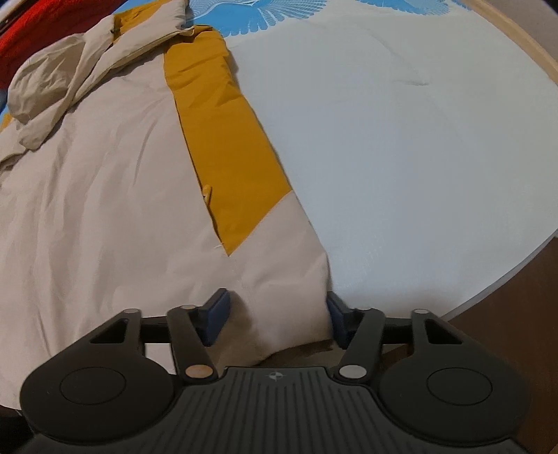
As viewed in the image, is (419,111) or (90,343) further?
(419,111)

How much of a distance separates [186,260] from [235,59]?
24.8 centimetres

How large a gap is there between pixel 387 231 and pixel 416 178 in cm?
5.5

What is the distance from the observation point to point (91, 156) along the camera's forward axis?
0.722 ft

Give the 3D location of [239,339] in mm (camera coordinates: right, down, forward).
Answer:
(-22, 60, 143)

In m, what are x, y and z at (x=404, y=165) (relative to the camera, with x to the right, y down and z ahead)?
(0.105, -0.058, 0.193)

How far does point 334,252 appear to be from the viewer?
7.03 inches

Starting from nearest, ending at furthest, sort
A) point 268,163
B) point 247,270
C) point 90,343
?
point 90,343 < point 247,270 < point 268,163

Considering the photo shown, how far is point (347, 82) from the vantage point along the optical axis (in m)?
0.230

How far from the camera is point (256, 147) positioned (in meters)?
0.194

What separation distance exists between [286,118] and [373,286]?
0.161 meters

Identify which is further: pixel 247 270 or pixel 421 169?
pixel 421 169

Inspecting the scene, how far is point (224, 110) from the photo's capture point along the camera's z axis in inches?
8.28

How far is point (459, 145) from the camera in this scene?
194 millimetres

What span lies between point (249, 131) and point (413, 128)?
0.492 feet

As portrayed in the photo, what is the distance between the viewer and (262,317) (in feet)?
0.494

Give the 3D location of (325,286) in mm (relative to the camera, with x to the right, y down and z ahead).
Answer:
(30, 32, 162)

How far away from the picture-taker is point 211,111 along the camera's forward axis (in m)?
0.213

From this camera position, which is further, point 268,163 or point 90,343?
point 268,163

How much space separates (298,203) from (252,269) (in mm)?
59

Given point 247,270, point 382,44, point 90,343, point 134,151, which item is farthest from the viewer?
point 382,44

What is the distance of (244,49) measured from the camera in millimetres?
269

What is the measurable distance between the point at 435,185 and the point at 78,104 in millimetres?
470
